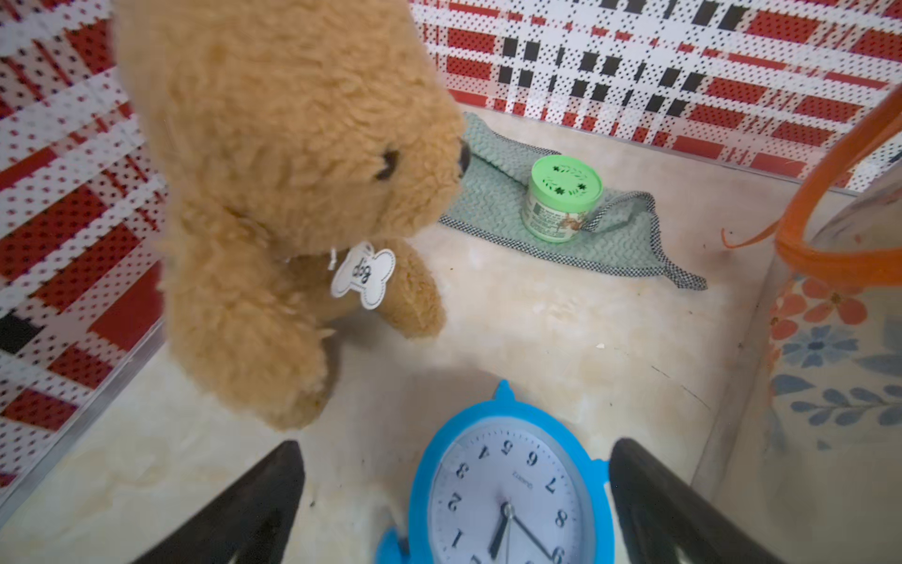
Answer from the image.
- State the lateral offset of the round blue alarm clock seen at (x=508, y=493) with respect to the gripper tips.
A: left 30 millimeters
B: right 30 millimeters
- B: right 30 millimeters
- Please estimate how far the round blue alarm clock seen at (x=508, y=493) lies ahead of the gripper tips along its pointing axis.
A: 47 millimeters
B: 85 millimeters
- A: 47 millimeters
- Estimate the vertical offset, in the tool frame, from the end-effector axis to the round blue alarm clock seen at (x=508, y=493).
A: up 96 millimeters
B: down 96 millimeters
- B: down 96 millimeters
